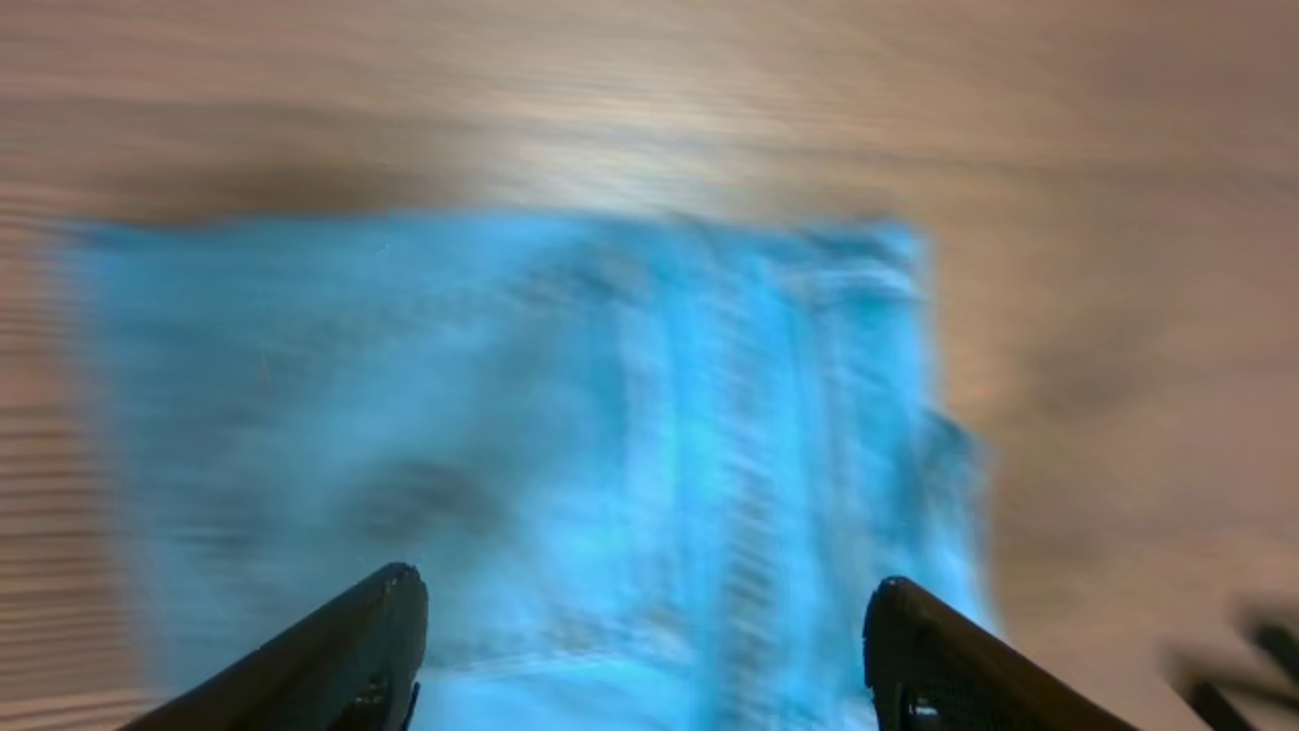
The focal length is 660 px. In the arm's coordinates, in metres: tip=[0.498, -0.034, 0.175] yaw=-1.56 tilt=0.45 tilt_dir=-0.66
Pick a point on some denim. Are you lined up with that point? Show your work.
Denim: pixel (589, 409)
Going straight down, the gripper lands at: (520, 402)
Gap right in the picture ≈ 0.029 m
Gap up in the picture ≈ -0.004 m
Picture right, in the arm's axes = (cos(yaw), sin(yaw)) = (cos(-1.56), sin(-1.56)) = (0.011, -1.000)
Picture up, in the arm's axes = (-sin(yaw), cos(yaw)) = (1.000, 0.011)
Move = gap right * picture right + gap up * picture up = 0.029 * (0.011, -1.000) + (-0.004) * (1.000, 0.011) = (-0.004, -0.029) m
New position = tip + move = (0.498, -0.034) + (-0.004, -0.029) = (0.494, -0.063) m
Length of the move = sqrt((-0.004)^2 + (-0.029)^2) = 0.029 m
Lined up (within 0.02 m)? 0.029 >= 0.02, so no
